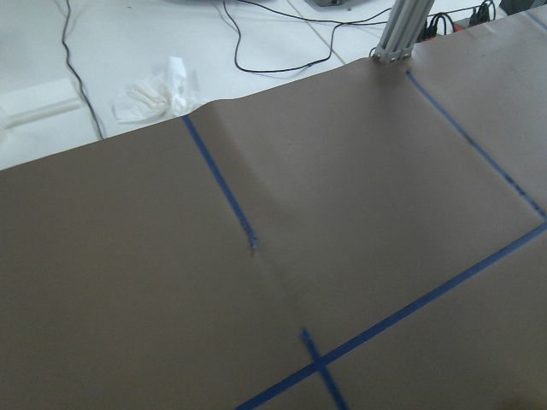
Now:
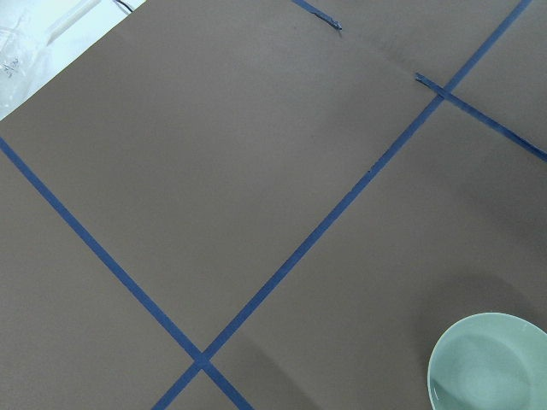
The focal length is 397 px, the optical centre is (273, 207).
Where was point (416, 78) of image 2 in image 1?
[301, 334]
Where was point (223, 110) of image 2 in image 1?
[98, 286]
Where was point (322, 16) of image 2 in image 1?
[245, 226]
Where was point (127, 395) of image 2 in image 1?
out of view
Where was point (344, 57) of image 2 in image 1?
[243, 279]
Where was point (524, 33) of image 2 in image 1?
[424, 328]
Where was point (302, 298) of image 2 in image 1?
out of view
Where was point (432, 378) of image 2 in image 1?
out of view
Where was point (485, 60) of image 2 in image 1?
[376, 342]
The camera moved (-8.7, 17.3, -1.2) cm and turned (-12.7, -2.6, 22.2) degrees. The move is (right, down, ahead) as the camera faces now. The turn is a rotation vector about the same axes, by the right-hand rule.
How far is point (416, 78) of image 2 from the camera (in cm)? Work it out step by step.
Same point in image 1: (301, 334)
Lens distortion: small
With the camera's turn undone = (301, 334) rotated by (12.7, 2.6, -22.2) degrees = (345, 222)
Disparity in y = 222 - 78 = 144 px
Pixels from centre = 222 - 207 = 15 px
Depth = (focal length · move down - pixels from centre · move ahead) / disparity = (397 · 17.3 - 15 · (-1.2)) / 144 = (6868.1 - (-18)) / 144 = 6886.1 / 144 = 47.8 cm
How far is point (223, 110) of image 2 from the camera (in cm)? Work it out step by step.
Same point in image 1: (98, 286)
Lens distortion: small
With the camera's turn undone = (98, 286) rotated by (12.7, 2.6, -22.2) degrees = (148, 252)
Disparity in y = 252 - 110 = 142 px
Pixels from centre = 252 - 207 = 45 px
Depth = (focal length · move down - pixels from centre · move ahead) / disparity = (397 · 17.3 - 45 · (-1.2)) / 142 = (6868.1 - (-54)) / 142 = 6922.1 / 142 = 48.7 cm
